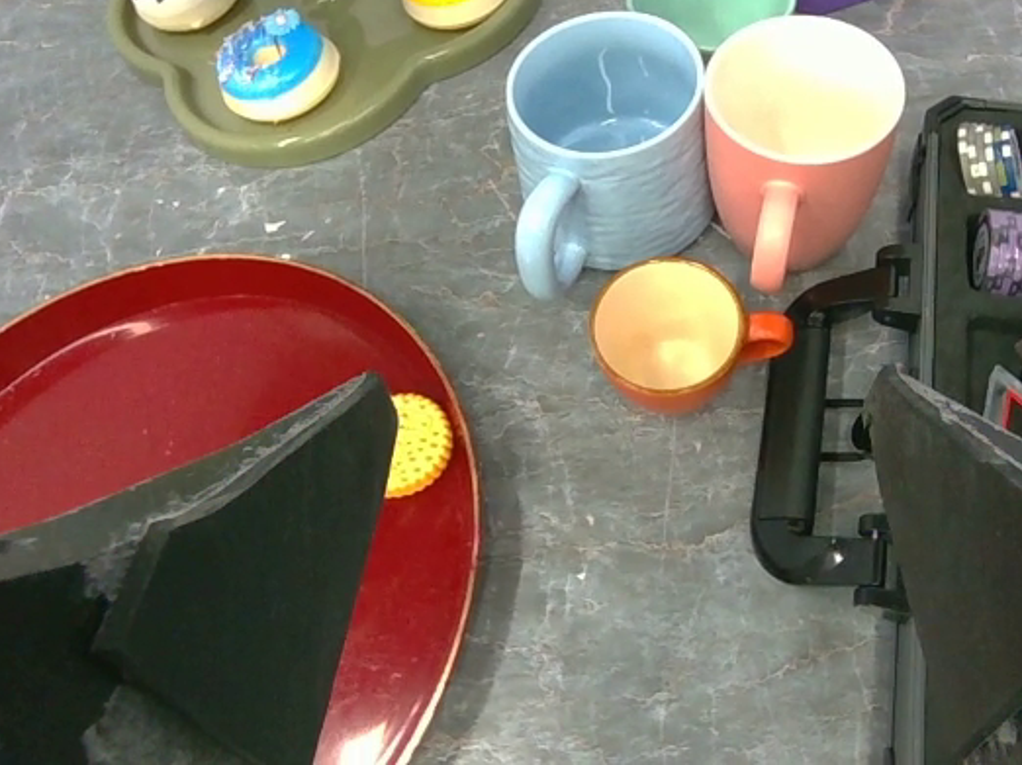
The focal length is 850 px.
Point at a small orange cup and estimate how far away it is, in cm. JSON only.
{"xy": [674, 325], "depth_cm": 35.3}
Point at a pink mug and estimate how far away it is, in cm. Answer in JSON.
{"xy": [805, 85], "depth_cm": 37.2}
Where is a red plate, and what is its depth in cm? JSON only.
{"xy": [177, 353], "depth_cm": 42.4}
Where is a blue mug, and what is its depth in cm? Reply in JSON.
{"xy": [603, 89], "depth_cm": 42.8}
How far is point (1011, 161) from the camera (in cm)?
37.3
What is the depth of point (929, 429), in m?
0.119
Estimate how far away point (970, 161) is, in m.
0.374
